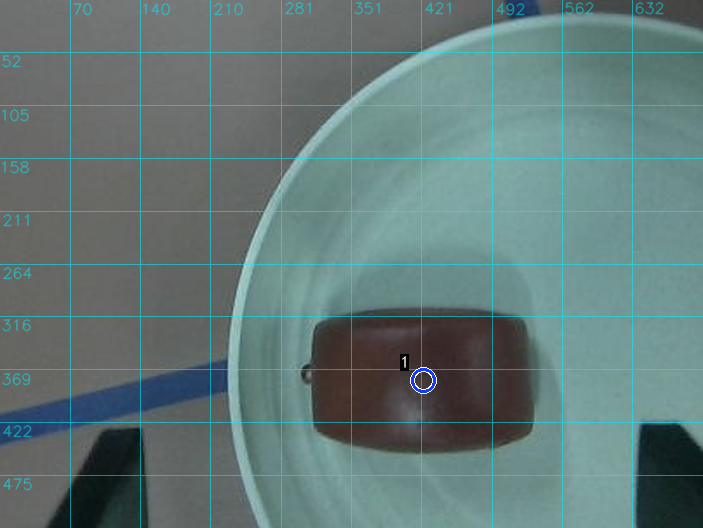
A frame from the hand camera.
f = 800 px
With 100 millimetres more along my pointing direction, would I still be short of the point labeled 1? Nope.
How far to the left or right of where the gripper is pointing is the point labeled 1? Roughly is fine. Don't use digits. Fourteen millimetres right.
